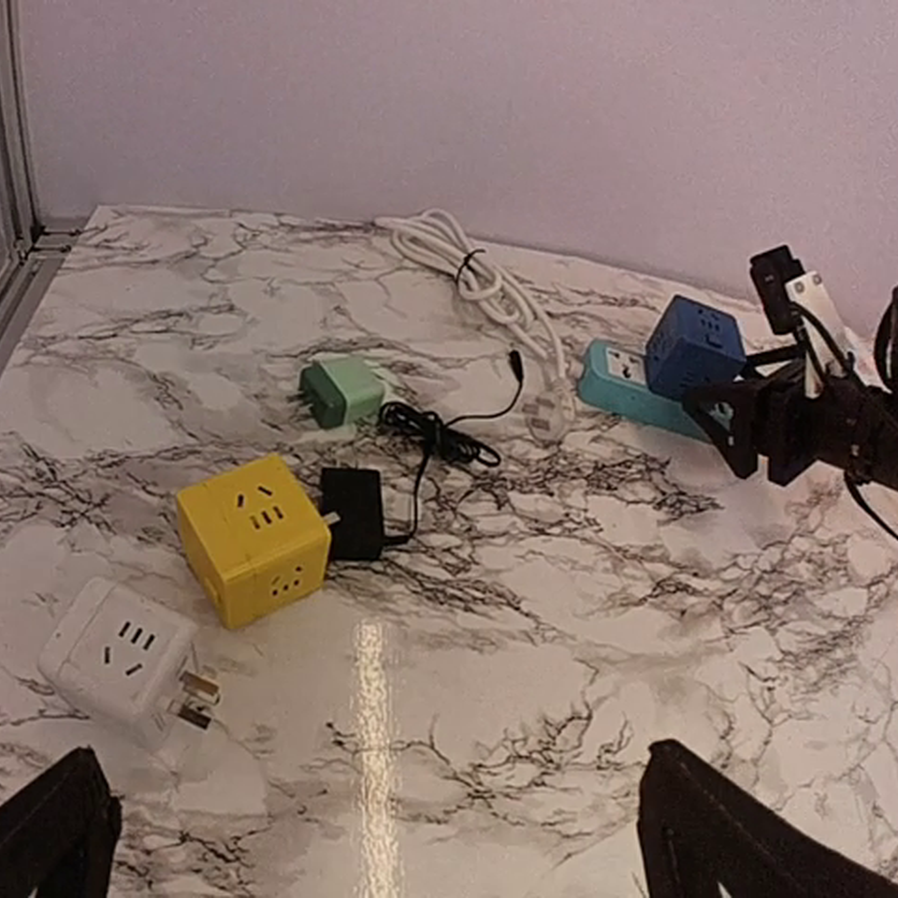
1. Measuring the white cube at <124, 661>'s sideways offset from the gripper along the camera's left-to-right axis, is it positive or negative?
Negative
2. To pass between the white cube at <124, 661> and the teal strip without going around either, which side of the teal strip should the fingers skim past, left or right?
Left
3. Would an arrow drawn from the gripper pointing away from the teal strip aim to the right or left?
Left
4. If a detector's box slid from the green adapter at <345, 393> onto the blue cube at <695, 345> by mistake, did it slide right or left?
Right
5. Which way, left or right, should the yellow cube socket be pushed, as seen from the camera, to bring it to the middle of the picture?
Right
6. Towing the teal strip and the yellow cube socket away from the lens together, is the yellow cube socket the trailing one?
Yes
